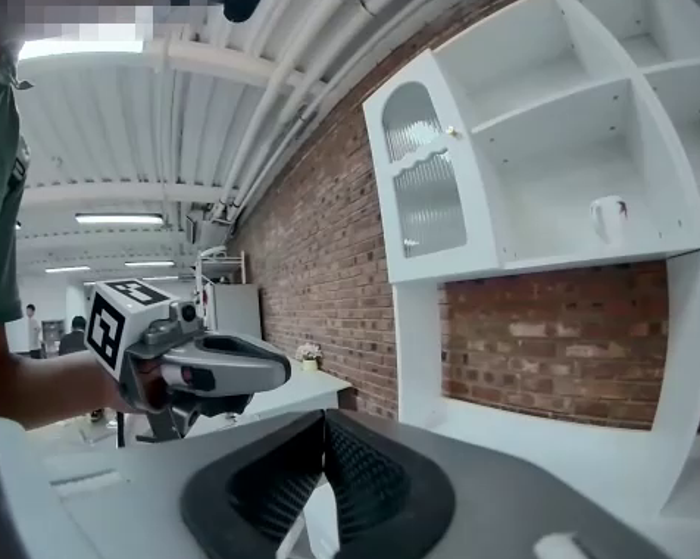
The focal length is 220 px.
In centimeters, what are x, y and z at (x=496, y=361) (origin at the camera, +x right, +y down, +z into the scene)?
(50.2, 26.3, 66.4)

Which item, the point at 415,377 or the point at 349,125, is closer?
the point at 415,377

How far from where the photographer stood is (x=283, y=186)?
6.410ft

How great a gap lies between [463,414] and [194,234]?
418.9cm

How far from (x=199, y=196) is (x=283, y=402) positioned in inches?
109.28

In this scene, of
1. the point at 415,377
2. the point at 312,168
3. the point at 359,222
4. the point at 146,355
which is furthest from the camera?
the point at 312,168

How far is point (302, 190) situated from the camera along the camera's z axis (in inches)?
65.85

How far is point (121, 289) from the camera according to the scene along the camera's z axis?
0.149 metres

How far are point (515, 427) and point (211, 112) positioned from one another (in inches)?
104.38

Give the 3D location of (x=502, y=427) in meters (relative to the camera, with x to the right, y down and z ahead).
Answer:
(0.487, 0.441, 0.543)

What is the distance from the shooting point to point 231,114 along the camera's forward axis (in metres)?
1.533

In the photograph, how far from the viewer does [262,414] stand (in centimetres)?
85.8

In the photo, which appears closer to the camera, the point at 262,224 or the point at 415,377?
the point at 415,377

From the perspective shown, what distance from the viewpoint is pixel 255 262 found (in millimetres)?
2607

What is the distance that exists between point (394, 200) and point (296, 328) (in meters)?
1.442

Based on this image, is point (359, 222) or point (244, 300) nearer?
point (359, 222)

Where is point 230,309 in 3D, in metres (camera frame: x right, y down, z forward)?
(-1.256, 0.303, 2.123)

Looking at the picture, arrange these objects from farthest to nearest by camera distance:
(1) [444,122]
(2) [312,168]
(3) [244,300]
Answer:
(3) [244,300] > (2) [312,168] > (1) [444,122]

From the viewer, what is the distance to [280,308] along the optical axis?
2031 millimetres

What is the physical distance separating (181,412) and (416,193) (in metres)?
0.640

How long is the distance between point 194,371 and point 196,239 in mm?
4365

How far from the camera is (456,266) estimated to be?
47.8 cm

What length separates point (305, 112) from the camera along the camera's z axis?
4.323 feet
